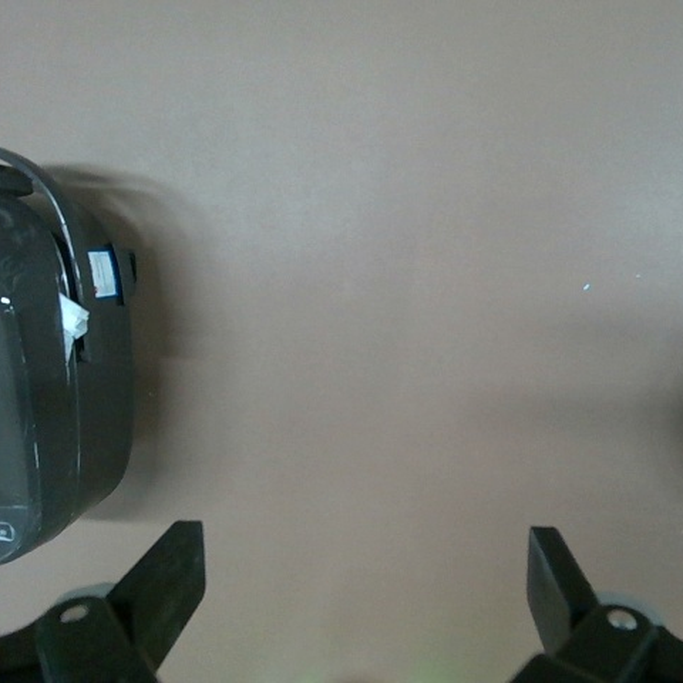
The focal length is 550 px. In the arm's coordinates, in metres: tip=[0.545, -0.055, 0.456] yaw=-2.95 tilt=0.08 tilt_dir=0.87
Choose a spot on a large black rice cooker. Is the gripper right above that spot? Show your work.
Large black rice cooker: pixel (13, 400)
Spot straight below the gripper: (417, 346)
Error right in the image ≈ -0.332 m
Error up in the image ≈ -0.015 m
Image right, in the arm's axes = (cos(yaw), sin(yaw)) = (cos(-2.95), sin(-2.95)) = (-0.982, -0.190)
Image up, in the arm's axes = (-sin(yaw), cos(yaw)) = (0.190, -0.982)
Move = error right * image right + error up * image up = -0.332 * (-0.982, -0.190) + (-0.015) * (0.190, -0.982) = (0.323, 0.078) m
Target = tip + move = (0.545, -0.055) + (0.323, 0.078) = (0.868, 0.023) m
Distance to move = sqrt(0.323^2 + 0.078^2) = 0.332 m
Lined up (within 0.02 m)? 0.332 >= 0.02, so no
